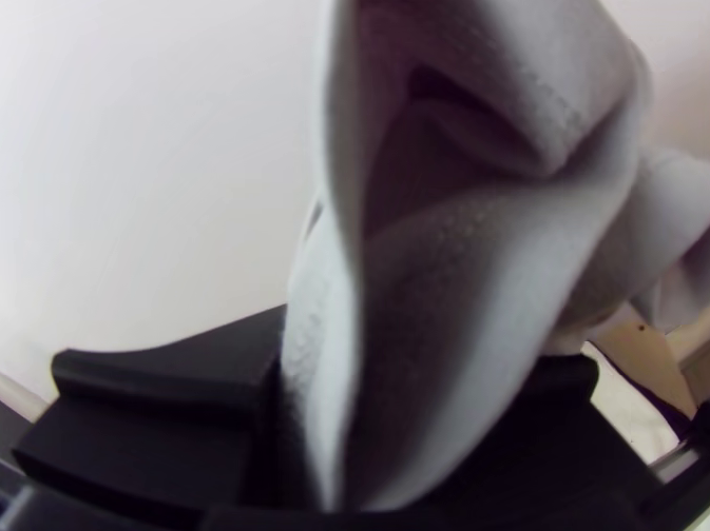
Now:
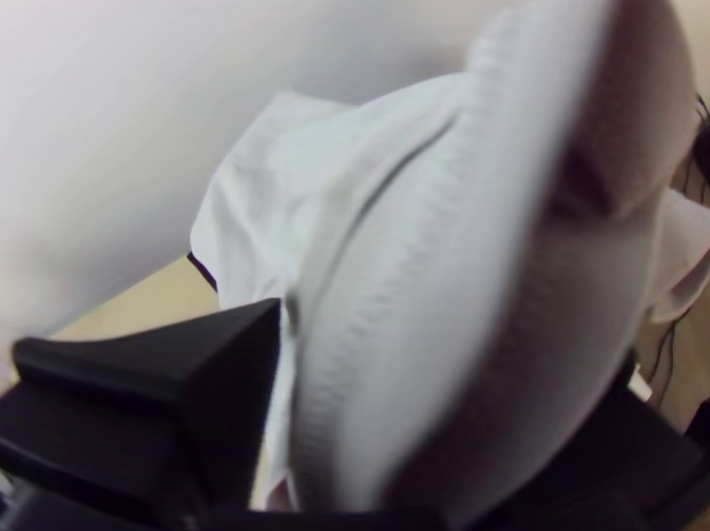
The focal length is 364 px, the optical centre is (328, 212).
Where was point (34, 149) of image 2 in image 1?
[213, 292]
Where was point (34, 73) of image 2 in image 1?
[234, 223]
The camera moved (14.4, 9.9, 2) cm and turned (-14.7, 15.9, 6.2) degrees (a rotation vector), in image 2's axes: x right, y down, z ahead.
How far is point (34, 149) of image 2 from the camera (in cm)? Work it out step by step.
In image 1: (213, 292)
Lens distortion: too large to triangulate
Depth by eye ~ 35.8 cm
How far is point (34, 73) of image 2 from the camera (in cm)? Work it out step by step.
In image 1: (234, 223)
Lens distortion: too large to triangulate
Depth by eye ~ 28.7 cm
